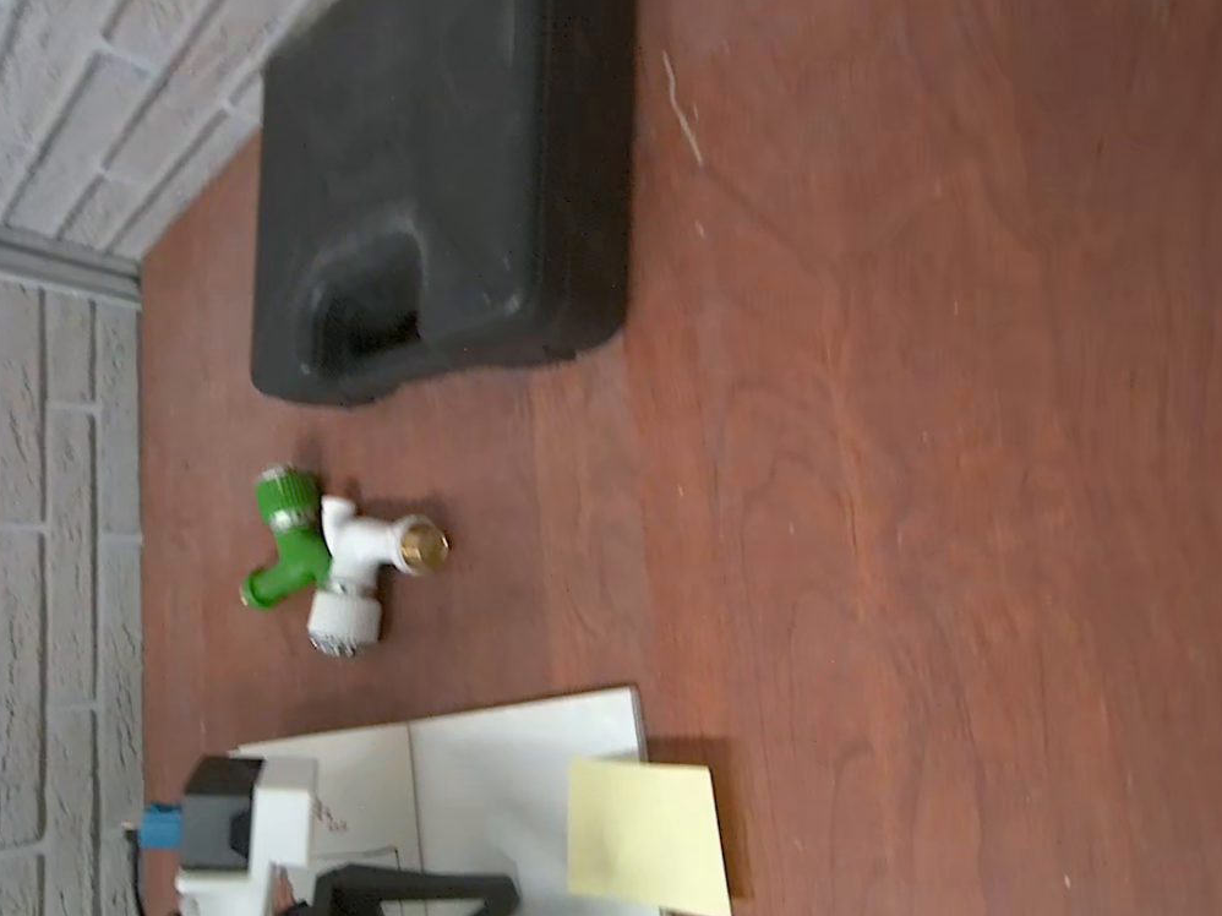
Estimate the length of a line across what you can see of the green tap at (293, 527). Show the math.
Physical size ~ 8.2 cm
Opposite edges: (284, 599), (301, 472)
Size in pixels = sqrt((301 - 284)**2 + (599 - 472)**2) = 128 px
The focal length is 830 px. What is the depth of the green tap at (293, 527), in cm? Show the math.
Distance from the camera = focal length * physical size / size in pixels = 830 * 8.2 / 128 = 53.2 cm
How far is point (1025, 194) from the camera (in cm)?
24.4
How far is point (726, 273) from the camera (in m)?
0.319
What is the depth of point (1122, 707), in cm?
22.4
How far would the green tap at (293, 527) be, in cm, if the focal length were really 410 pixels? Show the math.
Distance from the camera = focal length * physical size / size in pixels = 410 * 8.2 / 128 = 26.3 cm
